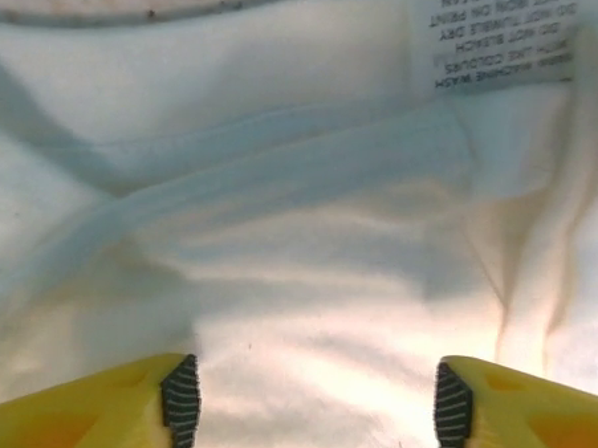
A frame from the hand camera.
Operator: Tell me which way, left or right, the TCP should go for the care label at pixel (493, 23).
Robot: right
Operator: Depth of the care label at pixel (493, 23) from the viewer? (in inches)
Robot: approximately 3.6 in
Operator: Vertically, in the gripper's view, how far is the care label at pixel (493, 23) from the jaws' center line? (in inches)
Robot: 2.3 in up
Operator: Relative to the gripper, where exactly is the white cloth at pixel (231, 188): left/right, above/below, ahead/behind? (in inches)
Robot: 0.6 in left / 1.1 in up / 0.8 in forward
